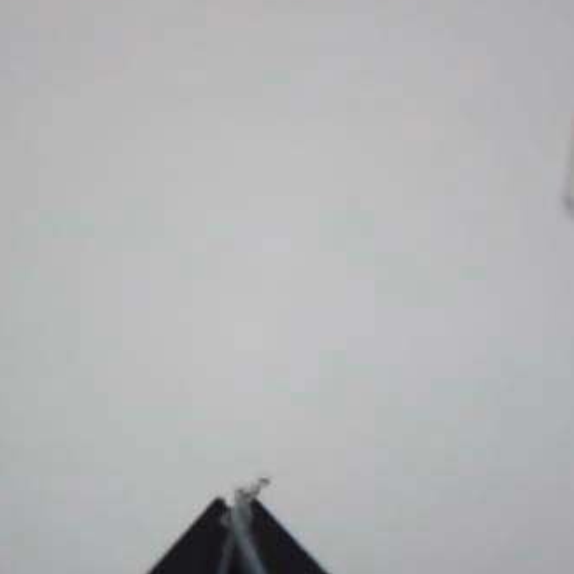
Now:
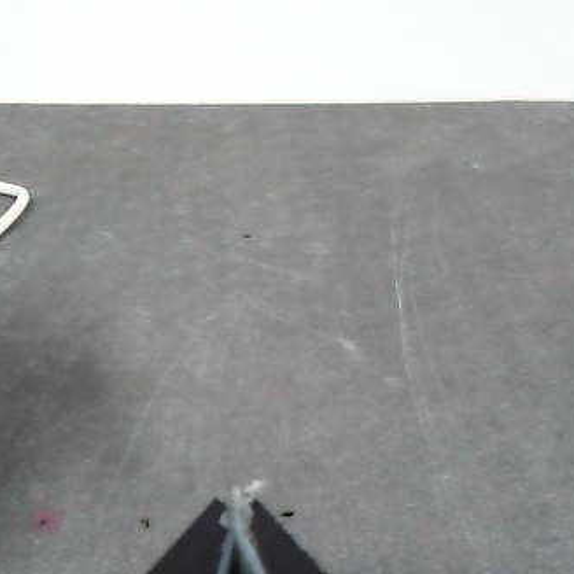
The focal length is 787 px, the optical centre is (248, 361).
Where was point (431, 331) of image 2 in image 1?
out of view
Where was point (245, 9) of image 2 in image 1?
hidden
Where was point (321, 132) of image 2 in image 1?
out of view
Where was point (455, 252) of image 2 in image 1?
out of view
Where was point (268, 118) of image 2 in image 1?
out of view
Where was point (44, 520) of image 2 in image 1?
out of view
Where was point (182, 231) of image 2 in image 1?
out of view
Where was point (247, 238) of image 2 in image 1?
out of view
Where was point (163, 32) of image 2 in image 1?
out of view
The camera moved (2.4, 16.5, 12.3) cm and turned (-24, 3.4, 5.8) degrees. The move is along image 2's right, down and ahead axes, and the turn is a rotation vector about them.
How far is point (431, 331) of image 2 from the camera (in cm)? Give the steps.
In image 1: out of view, so can't triangulate
Depth by eye ≈ 40.0 cm
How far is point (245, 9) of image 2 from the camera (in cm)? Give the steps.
In image 1: hidden, so can't triangulate
Depth by eye ≈ 67.3 cm
